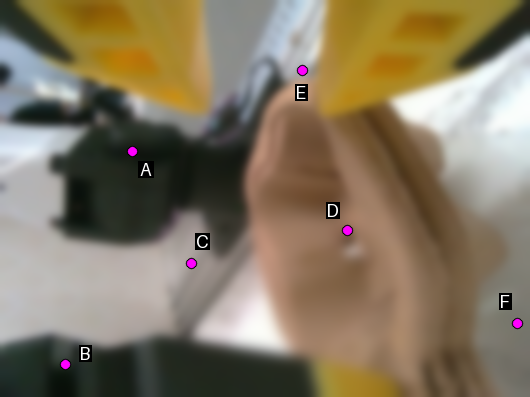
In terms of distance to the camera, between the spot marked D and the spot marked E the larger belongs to the spot marked E.
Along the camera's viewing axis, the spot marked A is 21.9cm out.
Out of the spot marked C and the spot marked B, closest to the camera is the spot marked B.
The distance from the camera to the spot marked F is 12.9cm.
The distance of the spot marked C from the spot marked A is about 26.4cm.
